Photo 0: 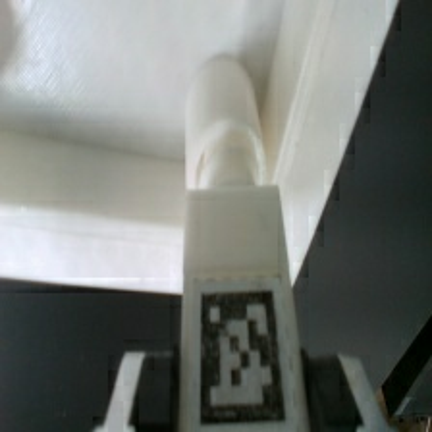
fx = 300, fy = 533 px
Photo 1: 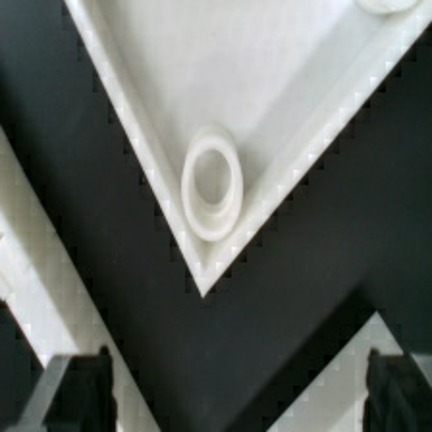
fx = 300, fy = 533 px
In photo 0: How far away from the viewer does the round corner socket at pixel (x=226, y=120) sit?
Roughly 11.0 cm
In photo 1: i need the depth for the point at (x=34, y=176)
Roughly 18.3 cm
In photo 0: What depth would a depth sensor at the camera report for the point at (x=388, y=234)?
Roughly 19.4 cm
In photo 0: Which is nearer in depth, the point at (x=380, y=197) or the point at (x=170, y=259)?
The point at (x=170, y=259)
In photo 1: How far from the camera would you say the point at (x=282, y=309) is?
Roughly 20.2 cm
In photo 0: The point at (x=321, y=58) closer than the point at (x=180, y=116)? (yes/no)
Yes
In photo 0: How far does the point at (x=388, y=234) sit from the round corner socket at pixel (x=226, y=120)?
Roughly 13.6 cm
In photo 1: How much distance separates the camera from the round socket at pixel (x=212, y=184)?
Roughly 18.2 cm
